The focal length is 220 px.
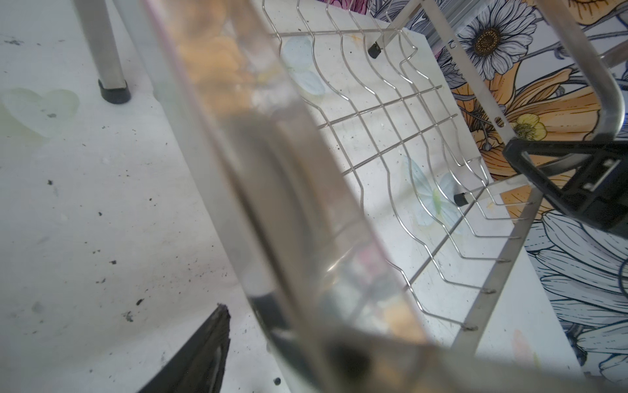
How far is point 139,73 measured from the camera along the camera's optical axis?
16.9 centimetres

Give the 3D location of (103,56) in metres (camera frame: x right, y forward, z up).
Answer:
(-0.119, 0.129, 0.073)

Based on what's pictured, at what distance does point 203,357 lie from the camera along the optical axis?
0.068 meters

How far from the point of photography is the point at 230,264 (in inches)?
6.09

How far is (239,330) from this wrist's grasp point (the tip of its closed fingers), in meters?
0.077

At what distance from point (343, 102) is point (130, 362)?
10.52 inches

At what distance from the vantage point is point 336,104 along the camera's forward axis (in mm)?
252

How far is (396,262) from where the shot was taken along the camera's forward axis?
0.720 ft

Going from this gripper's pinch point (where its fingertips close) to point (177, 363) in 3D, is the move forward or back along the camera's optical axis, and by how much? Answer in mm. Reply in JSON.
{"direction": "back", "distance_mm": 31}

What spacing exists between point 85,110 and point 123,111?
0.020 meters

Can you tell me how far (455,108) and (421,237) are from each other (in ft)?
0.866

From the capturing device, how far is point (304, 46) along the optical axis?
260mm

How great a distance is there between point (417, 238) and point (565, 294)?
34.7cm

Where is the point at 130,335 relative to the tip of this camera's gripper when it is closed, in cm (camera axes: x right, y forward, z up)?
(-9.7, 2.9, -2.5)

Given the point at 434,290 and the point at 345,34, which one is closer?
the point at 434,290

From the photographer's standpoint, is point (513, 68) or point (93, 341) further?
point (513, 68)

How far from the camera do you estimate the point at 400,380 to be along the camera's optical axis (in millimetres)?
79

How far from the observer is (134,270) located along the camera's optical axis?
13.2 centimetres

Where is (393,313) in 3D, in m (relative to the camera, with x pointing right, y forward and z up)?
(0.032, 0.080, -0.042)

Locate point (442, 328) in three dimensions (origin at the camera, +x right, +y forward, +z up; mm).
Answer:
(135, 219, -130)

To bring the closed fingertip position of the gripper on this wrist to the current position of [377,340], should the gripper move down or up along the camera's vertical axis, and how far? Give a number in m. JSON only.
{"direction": "down", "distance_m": 0.050}

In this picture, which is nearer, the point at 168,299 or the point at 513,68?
the point at 168,299

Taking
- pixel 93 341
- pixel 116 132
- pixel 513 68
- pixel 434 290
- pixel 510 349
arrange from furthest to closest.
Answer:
pixel 513 68 > pixel 510 349 > pixel 434 290 > pixel 116 132 > pixel 93 341

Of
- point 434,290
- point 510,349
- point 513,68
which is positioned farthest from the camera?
point 513,68

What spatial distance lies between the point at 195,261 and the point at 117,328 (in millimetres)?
48

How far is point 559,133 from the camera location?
1.123 ft

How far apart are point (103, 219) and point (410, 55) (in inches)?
17.56
